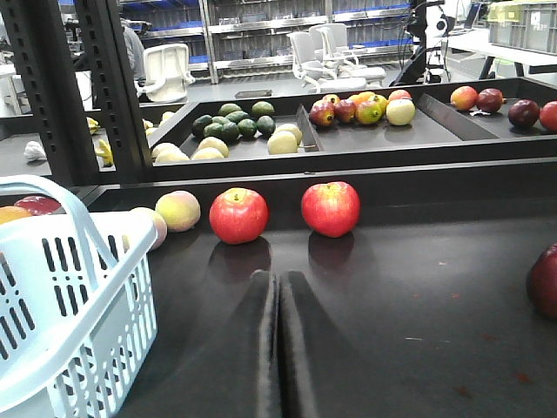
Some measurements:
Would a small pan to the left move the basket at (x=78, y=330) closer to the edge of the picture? no
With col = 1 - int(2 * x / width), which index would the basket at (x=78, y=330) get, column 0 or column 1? column 1
